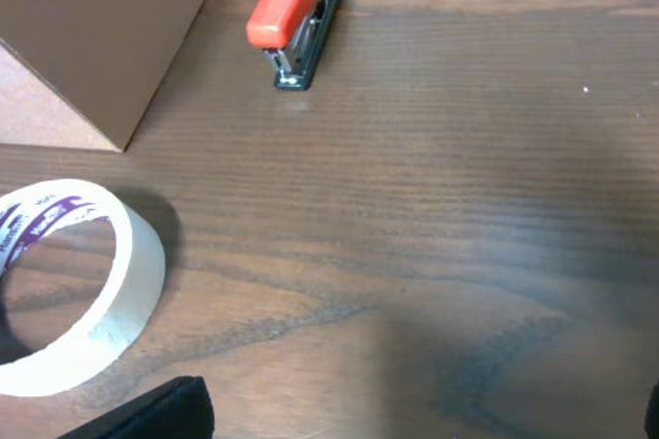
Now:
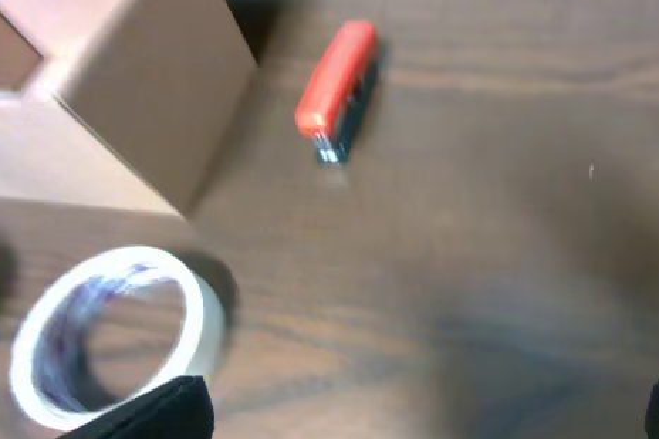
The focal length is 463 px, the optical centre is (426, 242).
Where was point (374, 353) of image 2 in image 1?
[338, 293]
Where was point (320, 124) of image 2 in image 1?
[275, 37]
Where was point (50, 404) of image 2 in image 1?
out of view
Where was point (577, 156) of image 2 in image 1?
[567, 80]
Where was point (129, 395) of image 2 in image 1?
[50, 346]
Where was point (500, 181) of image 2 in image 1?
[482, 106]
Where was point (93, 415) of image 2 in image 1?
[2, 369]
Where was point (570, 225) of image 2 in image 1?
[560, 151]
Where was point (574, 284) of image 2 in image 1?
[566, 215]
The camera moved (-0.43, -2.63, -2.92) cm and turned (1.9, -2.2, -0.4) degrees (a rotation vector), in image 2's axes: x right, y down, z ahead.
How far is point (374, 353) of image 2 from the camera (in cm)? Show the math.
Same point in image 1: (338, 293)
Lens distortion: small
Corrected for the turn = (338, 293) rotated by (-1.9, 2.2, 0.4) degrees = (356, 308)
Shift in y = 308 - 353 = -45 px
Pixels from centre = 308 - 242 = 66 px
Depth = (focal length * move down - pixels from centre * move ahead) / shift = (463 * (-2.63) - 66 * (-2.92)) / (-45) = (-1217.69 - (-192.72)) / (-45) = -1024.97 / (-45) = 22.8 cm
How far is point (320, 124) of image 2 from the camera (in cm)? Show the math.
Same point in image 1: (275, 37)
Lens distortion: small
Corrected for the turn = (275, 37) rotated by (-1.9, 2.2, 0.4) degrees = (298, 56)
Shift in y = 56 - 124 = -68 px
Pixels from centre = 56 - 242 = -186 px
Depth = (focal length * move down - pixels from centre * move ahead) / shift = (463 * (-2.63) - (-186) * (-2.92)) / (-68) = (-1217.69 - 543.12) / (-68) = -1760.81 / (-68) = 25.9 cm
